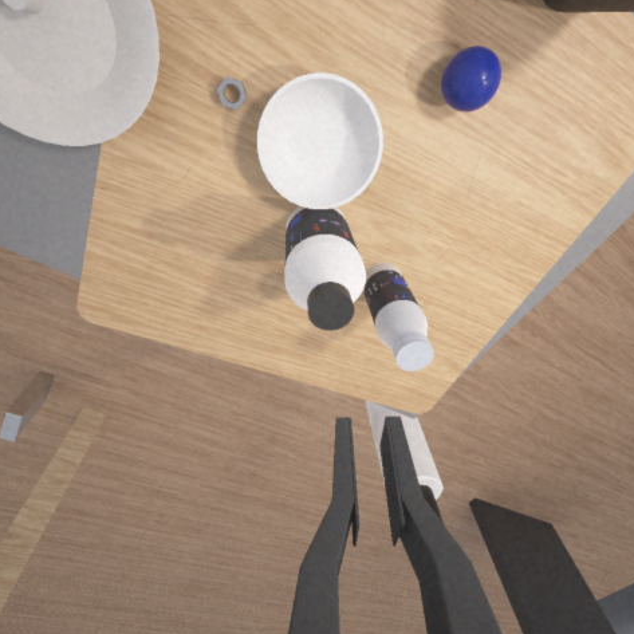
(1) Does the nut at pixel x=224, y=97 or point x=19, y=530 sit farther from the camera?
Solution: Probably point x=19, y=530.
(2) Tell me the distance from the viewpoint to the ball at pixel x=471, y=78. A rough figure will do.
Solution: Roughly 25cm from the viewpoint.
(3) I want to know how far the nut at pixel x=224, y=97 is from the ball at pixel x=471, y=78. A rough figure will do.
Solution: Around 18cm, point to point.
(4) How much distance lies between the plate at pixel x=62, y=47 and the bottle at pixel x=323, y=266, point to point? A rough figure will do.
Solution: That's roughly 24cm.
